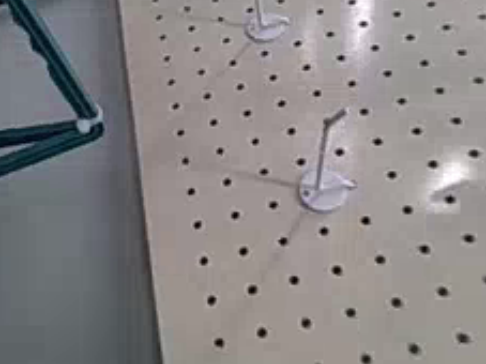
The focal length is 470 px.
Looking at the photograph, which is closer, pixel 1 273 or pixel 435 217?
pixel 435 217

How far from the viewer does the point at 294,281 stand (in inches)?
12.59

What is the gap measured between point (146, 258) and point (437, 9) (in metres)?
0.319

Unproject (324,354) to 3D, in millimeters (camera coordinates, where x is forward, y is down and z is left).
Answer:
(291, 107, -50)

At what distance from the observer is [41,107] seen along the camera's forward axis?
473mm

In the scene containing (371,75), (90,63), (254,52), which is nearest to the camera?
(371,75)

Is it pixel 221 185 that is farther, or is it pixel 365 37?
pixel 365 37

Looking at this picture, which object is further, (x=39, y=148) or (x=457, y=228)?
(x=457, y=228)

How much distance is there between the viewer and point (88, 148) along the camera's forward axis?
438mm

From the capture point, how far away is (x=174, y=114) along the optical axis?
397 millimetres

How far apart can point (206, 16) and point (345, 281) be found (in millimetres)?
283

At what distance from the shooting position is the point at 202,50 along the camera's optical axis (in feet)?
1.399

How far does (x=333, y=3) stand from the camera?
429 mm

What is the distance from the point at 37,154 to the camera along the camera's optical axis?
297mm

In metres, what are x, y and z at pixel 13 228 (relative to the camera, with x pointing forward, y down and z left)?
(0.409, 0.043, 0.212)

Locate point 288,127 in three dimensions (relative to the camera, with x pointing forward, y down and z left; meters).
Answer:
(0.373, -0.043, -0.034)

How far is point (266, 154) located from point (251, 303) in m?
0.116

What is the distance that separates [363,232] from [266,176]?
81 mm

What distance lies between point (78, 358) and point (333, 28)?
34.6 cm

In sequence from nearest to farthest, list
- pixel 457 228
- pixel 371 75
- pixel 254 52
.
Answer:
pixel 457 228 → pixel 371 75 → pixel 254 52

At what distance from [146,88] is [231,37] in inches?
3.61

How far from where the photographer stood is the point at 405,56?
15.31 inches

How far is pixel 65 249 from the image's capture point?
15.37 inches
